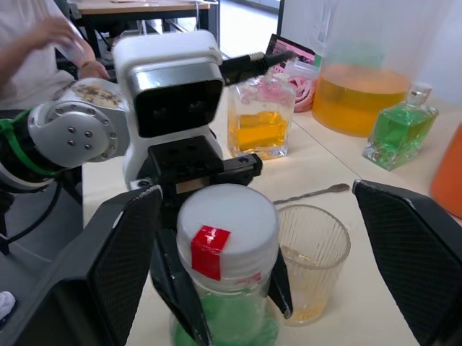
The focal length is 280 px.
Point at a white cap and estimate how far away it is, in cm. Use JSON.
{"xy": [236, 209], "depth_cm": 10.9}
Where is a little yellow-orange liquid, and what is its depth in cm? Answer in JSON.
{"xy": [351, 95], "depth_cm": 50.7}
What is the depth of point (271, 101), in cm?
41.3
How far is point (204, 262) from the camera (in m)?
0.096
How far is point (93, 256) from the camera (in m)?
0.058
